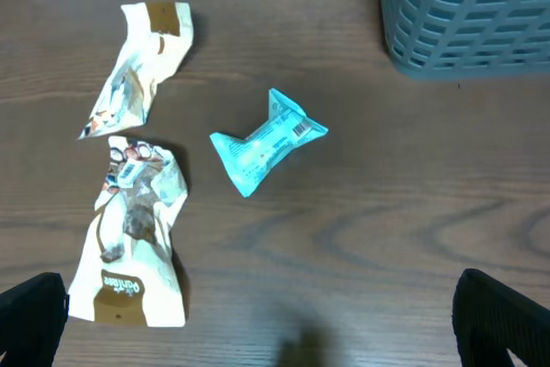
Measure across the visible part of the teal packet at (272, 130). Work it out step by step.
Physical span ≈ 11.6 cm
Opposite edges: (226, 168), (301, 107)
Apparent span = √((301 - 226)² + (168 - 107)²) = 97 px
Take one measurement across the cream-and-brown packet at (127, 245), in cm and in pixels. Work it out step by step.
Physical span ≈ 21.8 cm
Opposite edges: (126, 323), (129, 140)
Apparent span = √((129 - 126)² + (323 - 140)²) = 183 px
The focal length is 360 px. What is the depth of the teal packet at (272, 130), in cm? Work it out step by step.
Depth = focal length × physical span / apparent span = 360 × 11.6 / 97 = 43.1 cm
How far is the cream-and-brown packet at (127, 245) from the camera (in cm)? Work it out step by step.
Depth = focal length × physical span / apparent span = 360 × 21.8 / 183 = 42.9 cm
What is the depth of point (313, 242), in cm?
41.4
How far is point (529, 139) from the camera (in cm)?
40.7
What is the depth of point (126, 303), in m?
0.403
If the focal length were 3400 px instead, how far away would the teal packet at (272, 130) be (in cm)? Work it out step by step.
Depth = focal length × physical span / apparent span = 3400 × 11.6 / 97 = 406.6 cm
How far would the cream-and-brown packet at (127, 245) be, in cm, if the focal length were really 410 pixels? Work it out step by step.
Depth = focal length × physical span / apparent span = 410 × 21.8 / 183 = 48.8 cm
